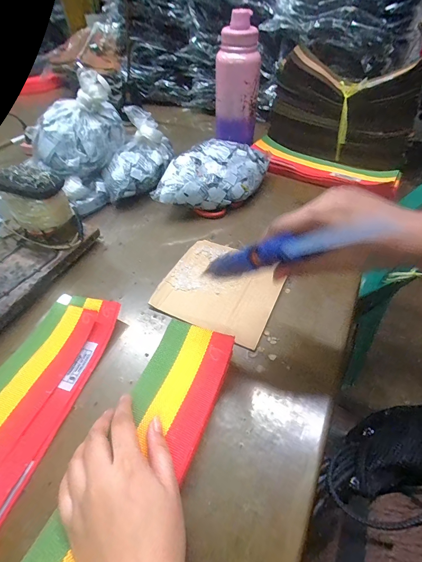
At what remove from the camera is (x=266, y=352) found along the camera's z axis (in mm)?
355

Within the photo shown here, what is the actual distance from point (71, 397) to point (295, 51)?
73.9 centimetres

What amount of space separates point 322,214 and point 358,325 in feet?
0.567

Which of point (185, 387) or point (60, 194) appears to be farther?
point (60, 194)

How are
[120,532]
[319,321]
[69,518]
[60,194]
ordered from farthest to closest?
[60,194]
[319,321]
[69,518]
[120,532]

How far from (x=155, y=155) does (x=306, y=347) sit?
46.0 cm

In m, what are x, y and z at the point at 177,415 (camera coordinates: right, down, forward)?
(-0.031, 0.128, 0.278)

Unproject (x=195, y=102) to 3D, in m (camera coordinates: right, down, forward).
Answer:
(-0.048, -0.570, 0.934)

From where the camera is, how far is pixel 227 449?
28.2 cm

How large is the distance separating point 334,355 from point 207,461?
18.3 cm

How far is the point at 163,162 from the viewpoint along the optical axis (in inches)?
23.30

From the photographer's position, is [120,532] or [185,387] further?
[185,387]

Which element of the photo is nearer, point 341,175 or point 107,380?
point 107,380

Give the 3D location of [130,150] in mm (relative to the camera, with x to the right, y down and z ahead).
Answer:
(-155, -254, 567)

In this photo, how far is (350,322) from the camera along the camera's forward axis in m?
0.344

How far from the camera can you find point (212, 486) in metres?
0.265

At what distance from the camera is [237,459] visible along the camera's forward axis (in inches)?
10.93

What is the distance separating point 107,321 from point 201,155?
0.341 metres

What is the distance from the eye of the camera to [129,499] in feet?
0.655

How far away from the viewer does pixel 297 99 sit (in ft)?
2.096

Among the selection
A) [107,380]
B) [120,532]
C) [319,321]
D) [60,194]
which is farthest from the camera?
[60,194]

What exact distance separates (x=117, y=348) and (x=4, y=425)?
130mm

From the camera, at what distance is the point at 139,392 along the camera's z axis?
29.3 cm
